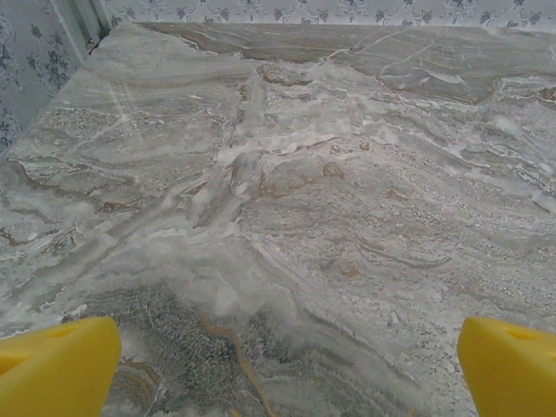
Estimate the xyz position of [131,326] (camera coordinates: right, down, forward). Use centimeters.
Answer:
(-6.9, 5.6, 16.1)

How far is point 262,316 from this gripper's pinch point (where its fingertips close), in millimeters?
73

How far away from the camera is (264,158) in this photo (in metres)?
0.234

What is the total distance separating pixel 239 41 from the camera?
344 millimetres

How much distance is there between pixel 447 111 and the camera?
266 millimetres

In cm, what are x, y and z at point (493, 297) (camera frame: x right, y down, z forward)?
(10.9, 4.4, 16.9)

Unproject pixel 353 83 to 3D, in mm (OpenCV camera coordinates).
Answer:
(66, -107, 292)

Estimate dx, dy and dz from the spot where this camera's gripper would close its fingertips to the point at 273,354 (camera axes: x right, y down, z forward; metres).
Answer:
(-0.003, 0.031, 0.060)

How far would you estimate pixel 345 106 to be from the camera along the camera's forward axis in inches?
10.65

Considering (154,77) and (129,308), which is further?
(154,77)

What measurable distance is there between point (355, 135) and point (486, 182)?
0.298 ft

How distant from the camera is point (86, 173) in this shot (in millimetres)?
227

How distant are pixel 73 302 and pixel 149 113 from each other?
0.158m

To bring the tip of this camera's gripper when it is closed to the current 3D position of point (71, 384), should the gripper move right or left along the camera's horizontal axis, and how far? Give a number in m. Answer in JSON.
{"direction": "left", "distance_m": 0.048}

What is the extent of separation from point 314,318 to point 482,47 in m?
0.325

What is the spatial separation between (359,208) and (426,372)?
9.3cm

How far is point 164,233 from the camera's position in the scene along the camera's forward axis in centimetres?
19.5

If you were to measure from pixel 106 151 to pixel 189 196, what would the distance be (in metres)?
0.079

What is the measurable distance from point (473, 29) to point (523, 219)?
0.837 feet

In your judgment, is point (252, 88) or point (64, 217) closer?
point (64, 217)

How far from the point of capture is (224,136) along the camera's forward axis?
248 mm

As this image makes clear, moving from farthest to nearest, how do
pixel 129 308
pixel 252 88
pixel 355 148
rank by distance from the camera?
pixel 252 88 > pixel 355 148 > pixel 129 308

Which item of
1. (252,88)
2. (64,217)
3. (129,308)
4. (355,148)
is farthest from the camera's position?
(252,88)

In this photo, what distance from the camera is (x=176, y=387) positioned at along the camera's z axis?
0.145 m

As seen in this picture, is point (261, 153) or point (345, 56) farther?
point (345, 56)

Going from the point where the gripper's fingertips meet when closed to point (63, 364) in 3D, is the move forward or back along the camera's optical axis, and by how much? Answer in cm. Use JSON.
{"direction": "back", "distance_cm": 2.0}

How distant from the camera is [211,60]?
1.050 feet
